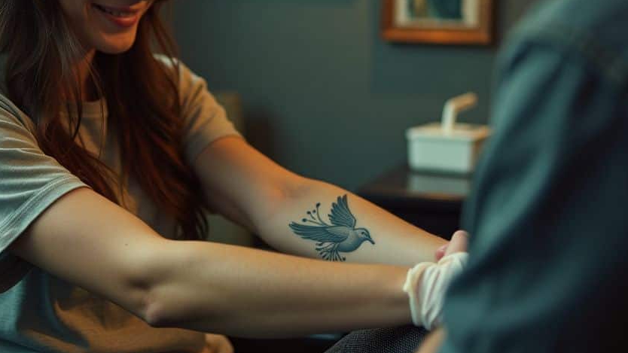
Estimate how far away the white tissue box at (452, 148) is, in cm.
259.2
